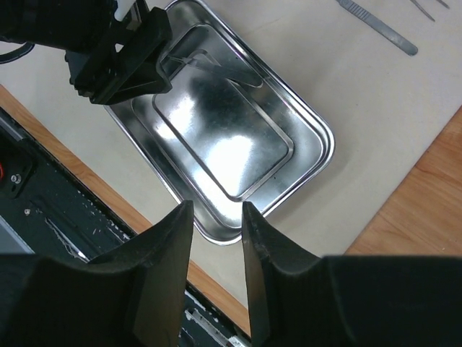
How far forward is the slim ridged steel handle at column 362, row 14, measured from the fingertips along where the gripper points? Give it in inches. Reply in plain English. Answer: Projected onto the approach axis, the distance from the fingertips to the slim ridged steel handle at column 362, row 14 comes to 8.8 inches.
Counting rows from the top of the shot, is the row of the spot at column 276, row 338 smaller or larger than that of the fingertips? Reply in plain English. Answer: The row number is larger for the spot at column 276, row 338.
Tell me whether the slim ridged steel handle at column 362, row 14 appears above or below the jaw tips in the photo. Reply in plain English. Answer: In the photo, the slim ridged steel handle at column 362, row 14 is above the jaw tips.
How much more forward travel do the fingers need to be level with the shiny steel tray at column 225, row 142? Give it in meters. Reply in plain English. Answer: Only counting the approach direction, the shiny steel tray at column 225, row 142 is forward of the fingertip plane by 0.152 meters.
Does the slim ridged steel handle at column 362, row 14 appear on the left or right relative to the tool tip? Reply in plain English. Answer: With the gripper as reference, the slim ridged steel handle at column 362, row 14 sits to the right.
